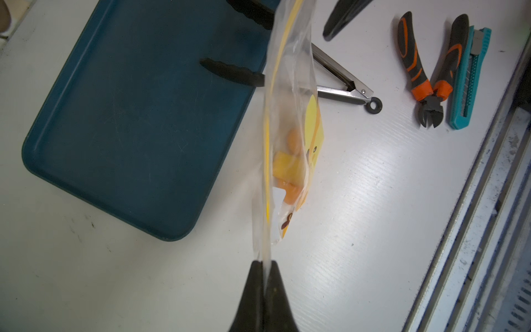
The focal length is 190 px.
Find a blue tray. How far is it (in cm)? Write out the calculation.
Location: (131, 133)
Edges: (68, 57), (232, 140)
Size in pixels = √((232 - 68)² + (140 - 57)²) = 184 px
True size ≈ 27.1 cm
Depth = focal length · true size / size in pixels = 190 · 27.1 / 184 = 28.0 cm
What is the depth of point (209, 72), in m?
0.273
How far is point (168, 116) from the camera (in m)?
0.266
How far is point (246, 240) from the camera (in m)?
0.252
